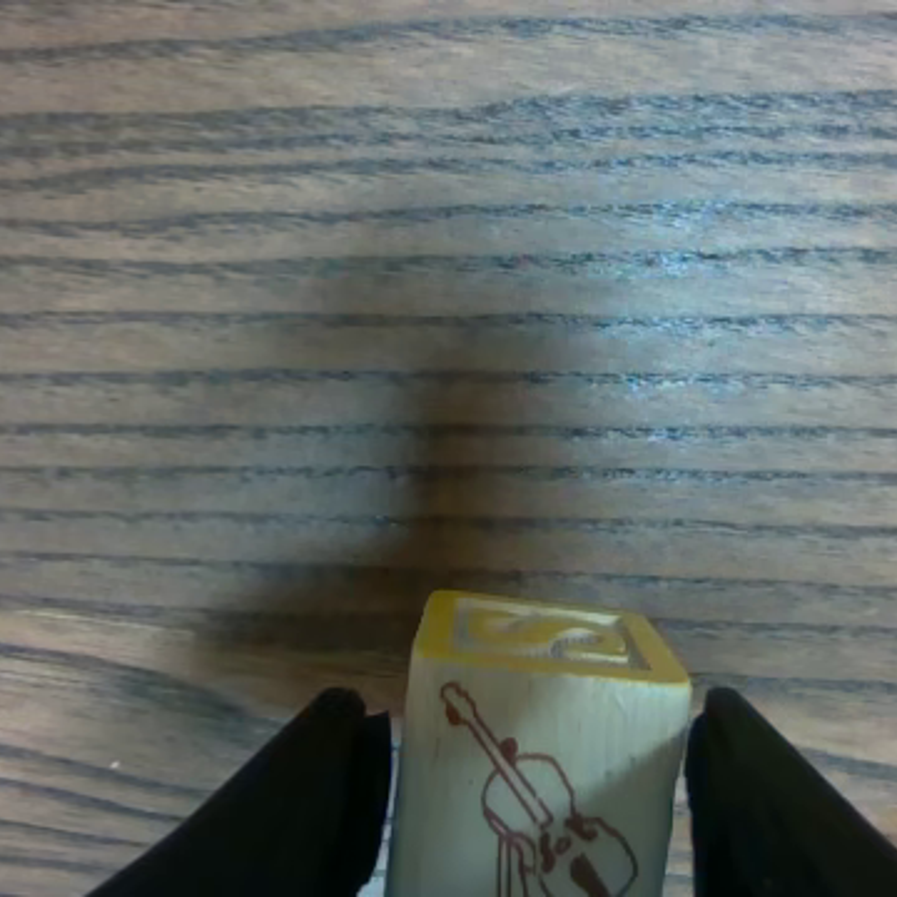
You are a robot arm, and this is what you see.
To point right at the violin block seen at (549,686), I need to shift 0.5 cm right and 1.3 cm up.
